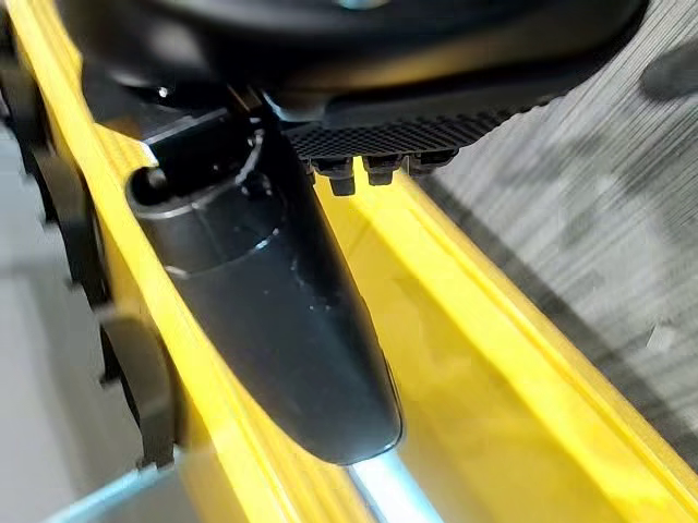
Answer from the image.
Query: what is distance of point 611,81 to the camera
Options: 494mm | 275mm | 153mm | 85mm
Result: 494mm
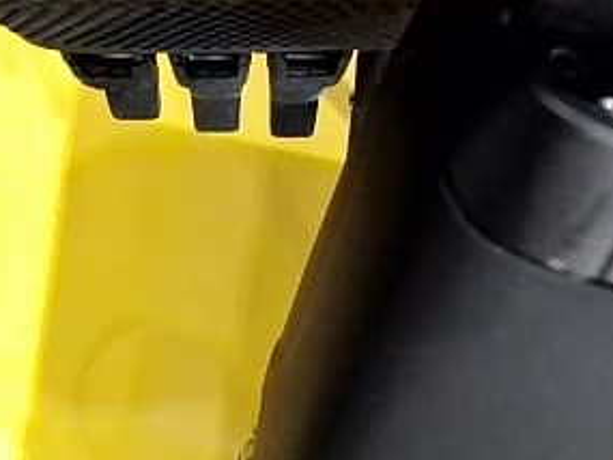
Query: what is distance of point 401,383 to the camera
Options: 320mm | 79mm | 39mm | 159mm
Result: 79mm
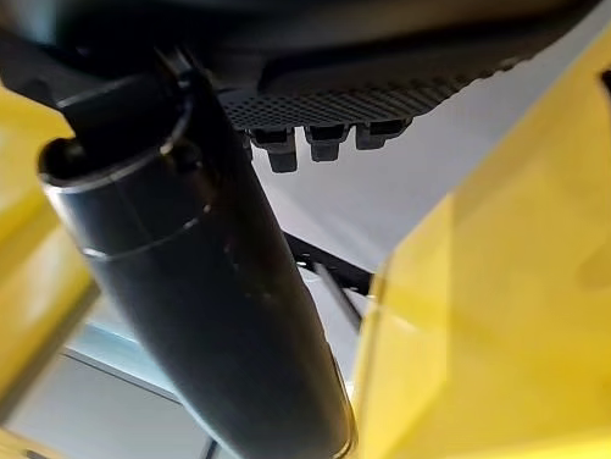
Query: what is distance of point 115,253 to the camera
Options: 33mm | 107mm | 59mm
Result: 59mm
